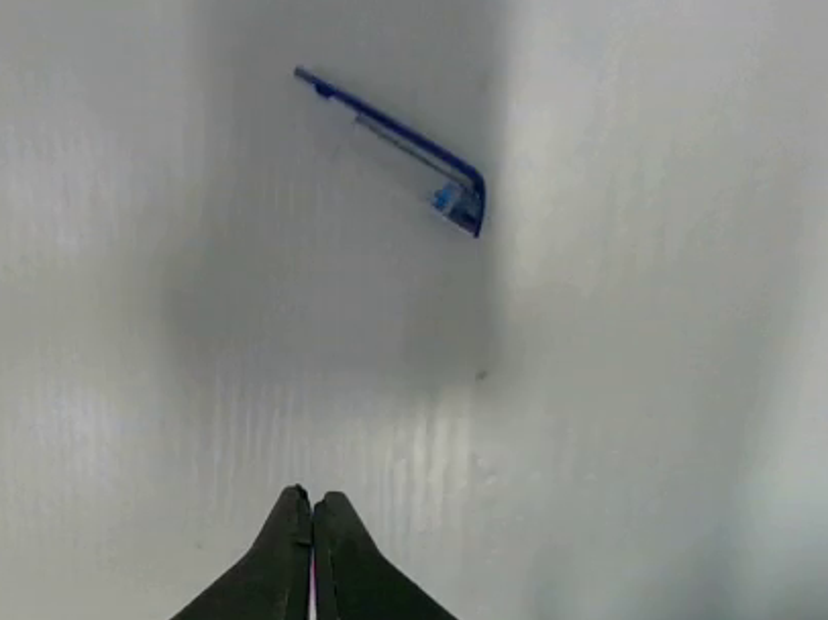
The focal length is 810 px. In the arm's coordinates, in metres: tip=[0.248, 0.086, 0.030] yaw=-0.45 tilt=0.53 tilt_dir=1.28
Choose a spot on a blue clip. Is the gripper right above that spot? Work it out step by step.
Blue clip: at (459, 200)
Spot straight below the gripper: (330, 424)
Gap right in the image ≈ 0.027 m
Gap up in the image ≈ 0.052 m
Image right, in the arm's axes = (cos(yaw), sin(yaw)) = (cos(-0.45), sin(-0.45)) = (0.900, -0.435)
Image up, in the arm's axes = (-sin(yaw), cos(yaw)) = (0.435, 0.900)
Move = gap right × image right + gap up × image up = 0.027 × (0.900, -0.435) + 0.052 × (0.435, 0.900) = (0.047, 0.035) m
New position = tip + move = (0.248, 0.086) + (0.047, 0.035) = (0.295, 0.121) m
Distance to move = √(0.047² + 0.035²) = 0.059 m
Lined up (within 0.02 m)? 0.059 ≥ 0.02, so no
